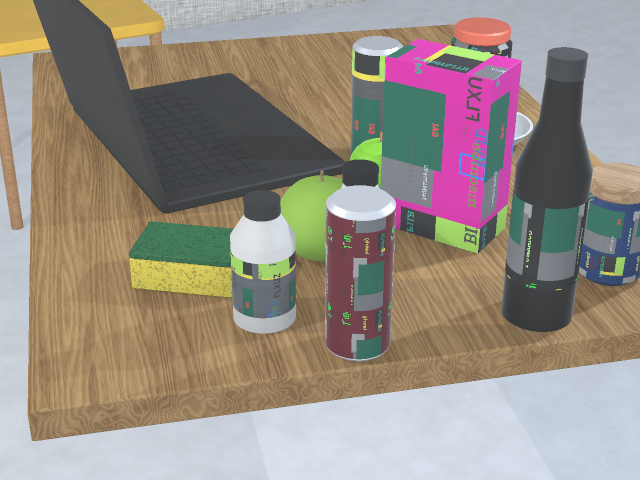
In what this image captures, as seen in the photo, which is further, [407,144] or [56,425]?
[407,144]

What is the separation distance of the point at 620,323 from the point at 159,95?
25.92 inches

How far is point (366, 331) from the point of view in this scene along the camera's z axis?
0.842 metres

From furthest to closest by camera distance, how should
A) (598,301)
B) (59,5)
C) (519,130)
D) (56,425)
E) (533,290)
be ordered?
(519,130), (59,5), (598,301), (533,290), (56,425)

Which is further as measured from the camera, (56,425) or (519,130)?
(519,130)

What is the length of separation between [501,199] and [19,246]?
1733 mm

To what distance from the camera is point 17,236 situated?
8.405ft

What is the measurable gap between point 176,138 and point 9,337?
113.1 centimetres

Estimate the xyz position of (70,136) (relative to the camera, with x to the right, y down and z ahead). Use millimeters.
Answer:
(-287, -119, 1245)

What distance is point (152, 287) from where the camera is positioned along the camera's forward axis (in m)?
0.949

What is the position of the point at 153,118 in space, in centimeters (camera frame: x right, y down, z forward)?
(-19.4, -14.2, 125.9)

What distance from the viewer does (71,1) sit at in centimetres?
103.8

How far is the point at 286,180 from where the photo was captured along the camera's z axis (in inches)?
44.42

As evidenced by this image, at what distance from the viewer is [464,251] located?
1.016 m

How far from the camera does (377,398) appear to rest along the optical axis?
6.634 ft

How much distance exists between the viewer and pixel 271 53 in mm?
1496

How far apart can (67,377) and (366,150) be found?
15.55 inches
